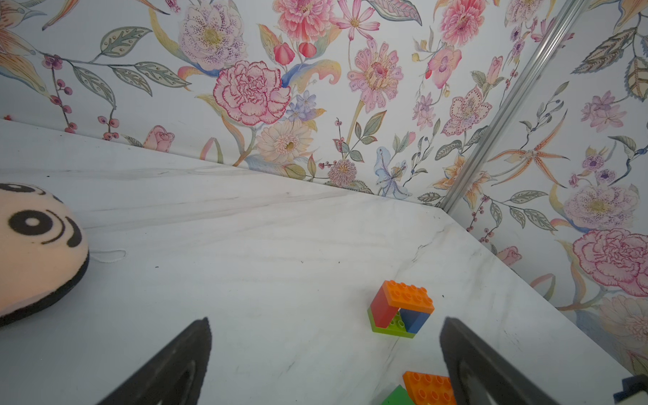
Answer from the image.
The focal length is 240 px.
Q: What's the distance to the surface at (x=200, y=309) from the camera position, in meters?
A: 0.262 meters
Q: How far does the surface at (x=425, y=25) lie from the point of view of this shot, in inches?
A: 22.5 inches
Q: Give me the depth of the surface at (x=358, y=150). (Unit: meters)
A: 0.686 meters
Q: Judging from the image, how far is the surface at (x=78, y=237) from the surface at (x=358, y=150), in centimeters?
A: 59.4 centimeters
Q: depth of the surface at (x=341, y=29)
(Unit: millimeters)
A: 517 millimeters
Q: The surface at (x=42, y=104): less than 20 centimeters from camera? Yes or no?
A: no
